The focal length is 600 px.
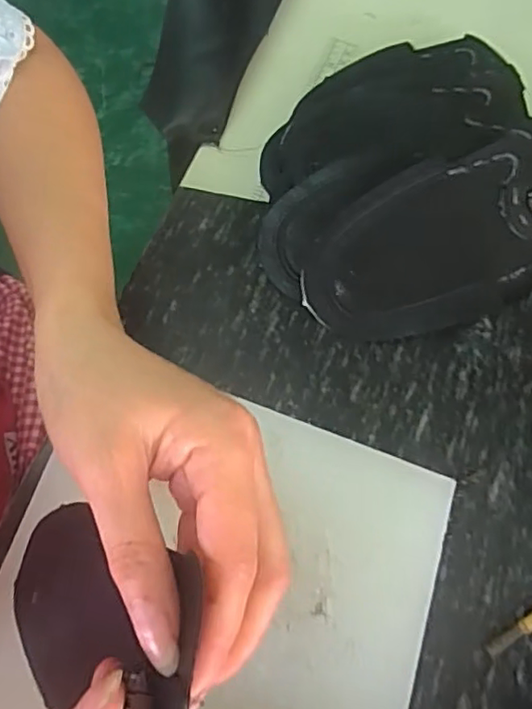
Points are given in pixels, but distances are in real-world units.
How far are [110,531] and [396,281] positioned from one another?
23.5 cm

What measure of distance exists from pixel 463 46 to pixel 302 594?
1.223ft

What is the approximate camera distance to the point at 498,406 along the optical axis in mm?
369

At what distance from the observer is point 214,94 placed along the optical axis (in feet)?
1.31

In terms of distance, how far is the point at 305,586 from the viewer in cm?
31.6

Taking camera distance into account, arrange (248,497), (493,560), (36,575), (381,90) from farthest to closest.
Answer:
(381,90)
(493,560)
(36,575)
(248,497)

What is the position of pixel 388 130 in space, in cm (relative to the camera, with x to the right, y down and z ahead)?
(7.4, -14.2, 37.6)

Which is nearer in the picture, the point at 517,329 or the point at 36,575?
the point at 36,575

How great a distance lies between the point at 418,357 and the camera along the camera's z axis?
37.0 centimetres

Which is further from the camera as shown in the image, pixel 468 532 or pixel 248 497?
pixel 468 532

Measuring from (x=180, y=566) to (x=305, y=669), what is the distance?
0.14 meters

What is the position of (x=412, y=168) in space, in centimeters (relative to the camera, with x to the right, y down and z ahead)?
(8.3, -11.2, 36.3)

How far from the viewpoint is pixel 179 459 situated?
7.91 inches

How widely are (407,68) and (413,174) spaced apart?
9.7 centimetres

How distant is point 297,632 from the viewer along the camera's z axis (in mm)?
311

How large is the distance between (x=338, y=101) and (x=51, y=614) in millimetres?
343

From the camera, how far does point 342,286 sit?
0.37 meters

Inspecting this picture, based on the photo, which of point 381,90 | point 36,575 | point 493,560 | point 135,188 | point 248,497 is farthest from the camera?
point 135,188

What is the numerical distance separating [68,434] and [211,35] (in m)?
0.32

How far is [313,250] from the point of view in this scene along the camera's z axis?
1.196 ft

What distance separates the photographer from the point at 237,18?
1.285 ft

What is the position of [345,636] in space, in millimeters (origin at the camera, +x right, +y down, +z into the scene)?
(33, 127, 313)
